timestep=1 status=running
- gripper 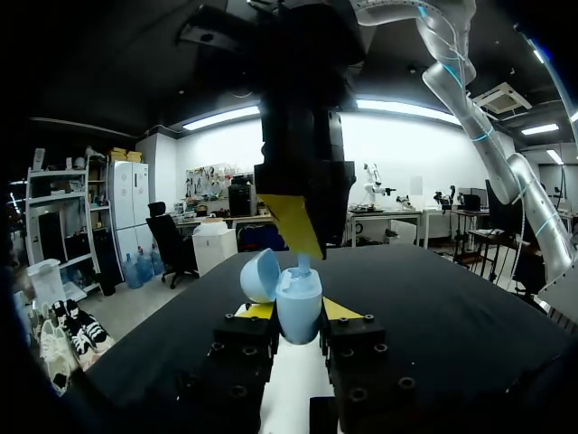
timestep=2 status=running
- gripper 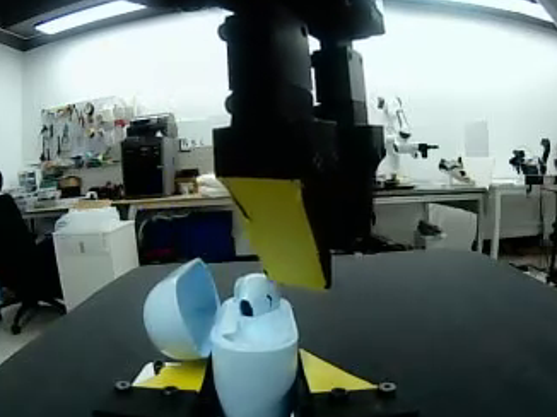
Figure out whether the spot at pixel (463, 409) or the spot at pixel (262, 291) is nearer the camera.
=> the spot at pixel (262, 291)
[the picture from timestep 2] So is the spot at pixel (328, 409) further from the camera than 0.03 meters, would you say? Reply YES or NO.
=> YES
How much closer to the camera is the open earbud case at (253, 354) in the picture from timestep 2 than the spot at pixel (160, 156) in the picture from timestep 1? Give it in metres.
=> 2.60 meters
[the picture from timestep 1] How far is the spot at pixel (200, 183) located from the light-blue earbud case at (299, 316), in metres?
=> 3.70 meters
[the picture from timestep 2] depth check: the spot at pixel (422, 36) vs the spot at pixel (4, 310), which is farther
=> the spot at pixel (422, 36)
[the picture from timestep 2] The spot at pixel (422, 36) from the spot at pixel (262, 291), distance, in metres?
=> 3.55 meters
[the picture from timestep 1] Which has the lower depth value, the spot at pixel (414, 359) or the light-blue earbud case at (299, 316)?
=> the light-blue earbud case at (299, 316)
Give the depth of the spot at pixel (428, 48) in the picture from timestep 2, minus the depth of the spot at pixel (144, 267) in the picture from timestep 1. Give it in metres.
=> 0.93 meters
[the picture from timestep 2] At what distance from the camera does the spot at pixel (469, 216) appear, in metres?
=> 2.66 meters
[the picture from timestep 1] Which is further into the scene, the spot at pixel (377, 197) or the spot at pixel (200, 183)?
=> the spot at pixel (200, 183)
